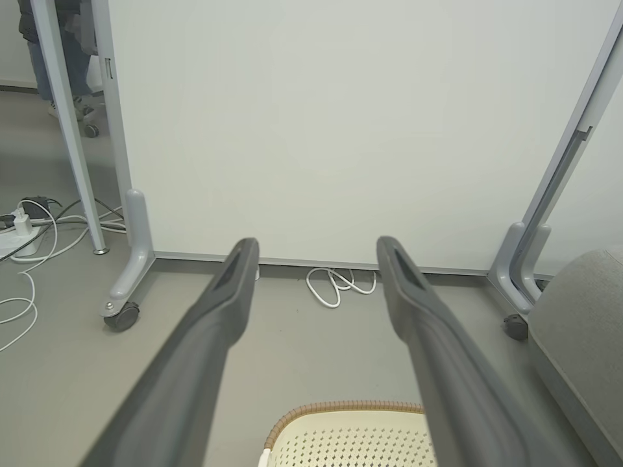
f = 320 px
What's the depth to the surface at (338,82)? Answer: It's about 61 centimetres away.
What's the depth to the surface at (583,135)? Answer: It's about 68 centimetres away.
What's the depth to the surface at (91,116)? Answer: It's about 169 centimetres away.
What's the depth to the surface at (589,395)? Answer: It's about 48 centimetres away.
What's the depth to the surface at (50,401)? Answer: It's about 55 centimetres away.
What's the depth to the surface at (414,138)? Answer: It's about 67 centimetres away.
